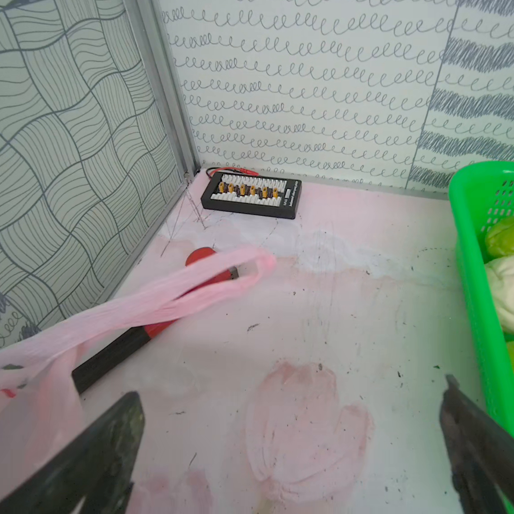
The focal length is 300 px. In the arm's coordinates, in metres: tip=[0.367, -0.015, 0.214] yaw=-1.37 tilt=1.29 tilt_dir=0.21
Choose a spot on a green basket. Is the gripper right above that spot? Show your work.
Green basket: at (494, 190)
Spot straight below the gripper: (296, 512)
Error right in the picture ≈ 0.237 m
Error up in the picture ≈ 0.261 m
Picture right, in the arm's axes = (cos(yaw), sin(yaw)) = (cos(-1.37), sin(-1.37)) = (0.199, -0.980)
Picture up, in the arm's axes = (-sin(yaw), cos(yaw)) = (0.980, 0.199)
Move = error right × picture right + error up × picture up = 0.237 × (0.199, -0.980) + 0.261 × (0.980, 0.199) = (0.303, -0.180) m
Target = tip + move = (0.367, -0.015) + (0.303, -0.180) = (0.670, -0.195) m
Length of the move = √(0.303² + (-0.180)²) = 0.352 m
Lined up (within 0.02 m)? 0.352 ≥ 0.02, so no
